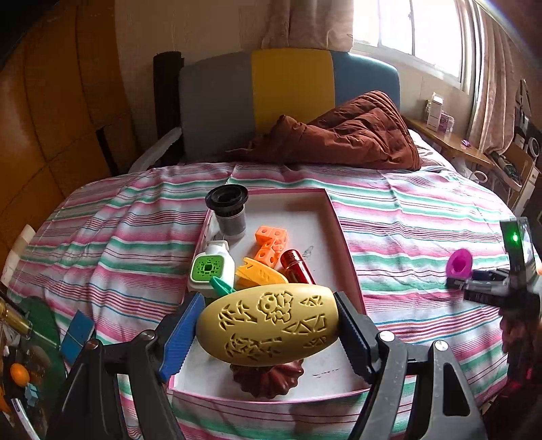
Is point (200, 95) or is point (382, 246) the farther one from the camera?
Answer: Point (200, 95)
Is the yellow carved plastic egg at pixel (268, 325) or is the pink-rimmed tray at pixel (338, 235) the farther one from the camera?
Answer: The pink-rimmed tray
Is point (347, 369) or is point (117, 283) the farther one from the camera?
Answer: Point (117, 283)
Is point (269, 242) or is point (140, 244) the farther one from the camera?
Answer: Point (140, 244)
